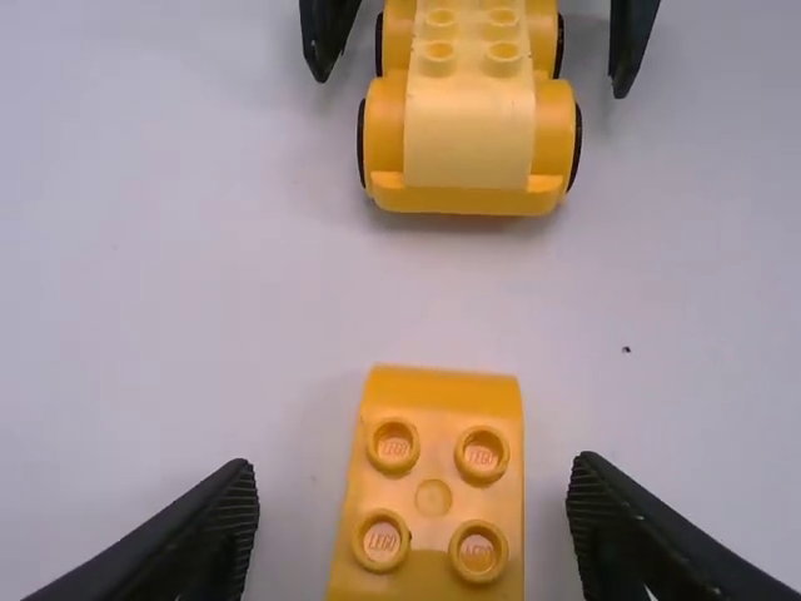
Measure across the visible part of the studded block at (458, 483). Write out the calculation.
Real size: about 3.0 cm
Opposite edges: (348, 483), (523, 483)
Size in the image = 523 - 348 = 175 px
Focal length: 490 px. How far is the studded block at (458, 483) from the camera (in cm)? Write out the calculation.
Distance = focal length * real size / size in the image = 490 * 3.0 / 175 = 8.4 cm
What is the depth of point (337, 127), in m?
0.171
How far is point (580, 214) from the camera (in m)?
0.146
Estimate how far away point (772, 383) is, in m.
0.116
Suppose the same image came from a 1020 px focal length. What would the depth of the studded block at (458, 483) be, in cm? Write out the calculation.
Distance = focal length * real size / size in the image = 1020 * 3.0 / 175 = 17.5 cm
